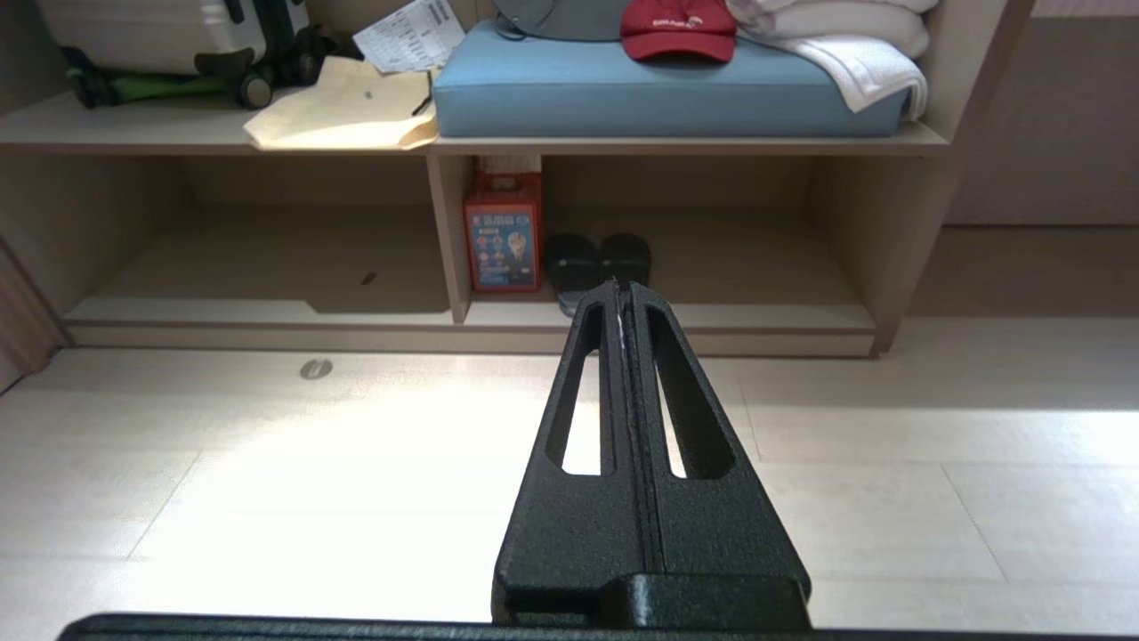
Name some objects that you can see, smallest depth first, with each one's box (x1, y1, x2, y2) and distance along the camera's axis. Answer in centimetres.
1. white folded blanket: [756, 36, 928, 121], 83.9 cm
2. blue cushion: [434, 21, 908, 137], 86.2 cm
3. white suitcase: [38, 0, 322, 107], 94.6 cm
4. beige paper envelope: [244, 57, 439, 150], 101.2 cm
5. red box: [464, 174, 543, 292], 108.5 cm
6. black slipper: [543, 234, 601, 317], 120.1 cm
7. white printed paper: [353, 0, 464, 73], 121.4 cm
8. black slipper: [600, 233, 651, 287], 122.2 cm
9. wooden shelf cabinet: [0, 0, 1032, 357], 135.8 cm

